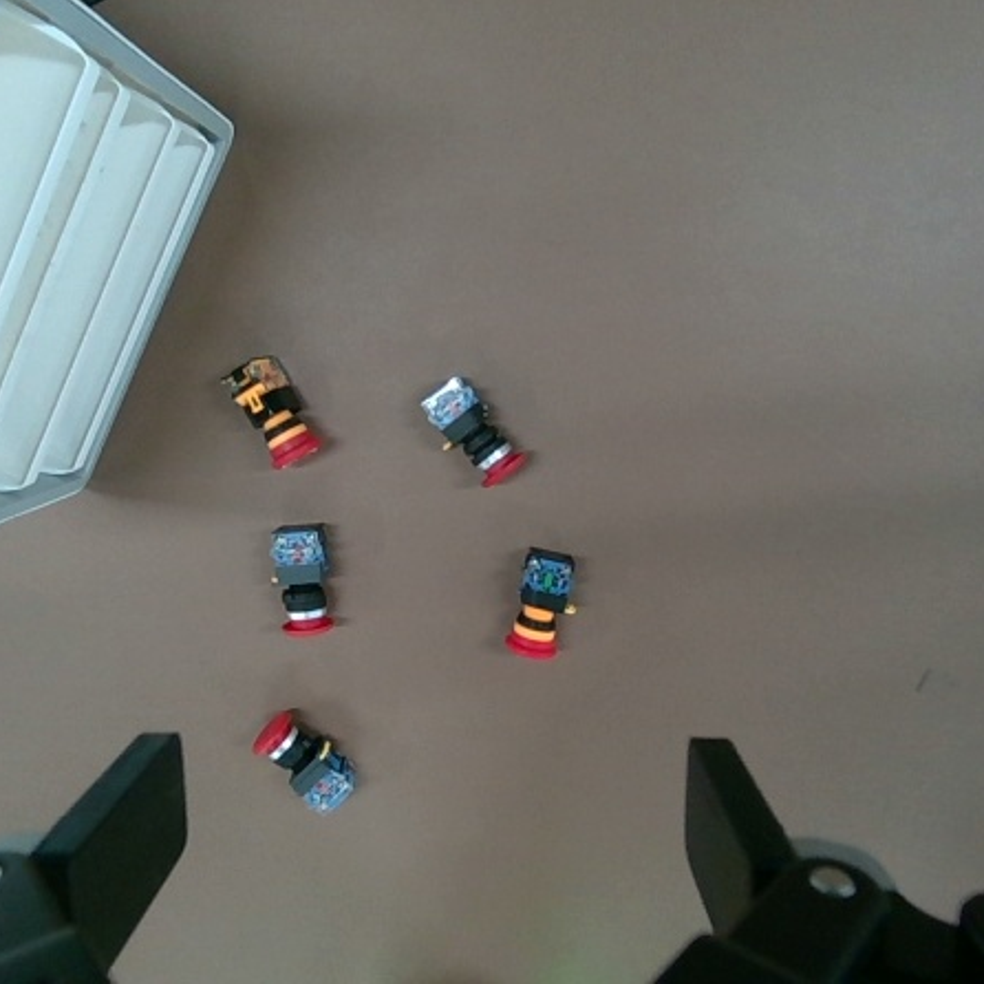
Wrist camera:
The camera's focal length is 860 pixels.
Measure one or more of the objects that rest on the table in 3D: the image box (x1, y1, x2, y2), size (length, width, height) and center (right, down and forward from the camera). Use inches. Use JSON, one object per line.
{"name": "small toy figure", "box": [221, 355, 322, 470], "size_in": [3.0, 1.5, 1.3], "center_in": [-6.0, -2.3, 23.8]}
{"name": "small toy figure", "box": [421, 377, 527, 488], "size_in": [3.1, 1.5, 1.1], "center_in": [-0.6, -1.7, 24.0]}
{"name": "small toy figure", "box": [254, 710, 355, 814], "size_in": [3.1, 1.6, 1.0], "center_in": [-5.5, 8.0, 25.9]}

